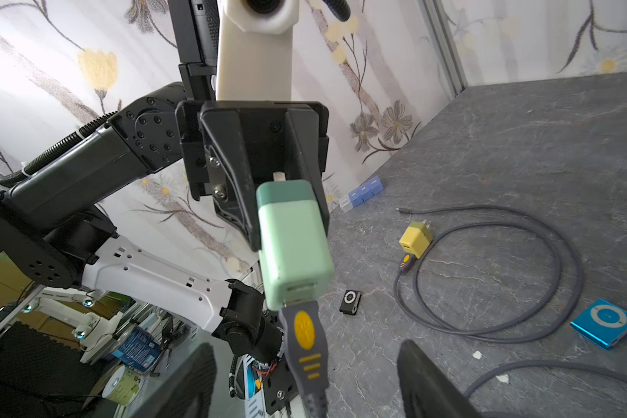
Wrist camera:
Input: Viewed in portrait after a clockwise quarter-turn, does the yellow charger at pixel (415, 240) lie toward the top or bottom?
Output: bottom
Input: If I tell a helper to swap the grey plug with the yellow charger at pixel (415, 240), in which direction would they carry the yellow charger at pixel (415, 240) across the image, right or left?
Output: left
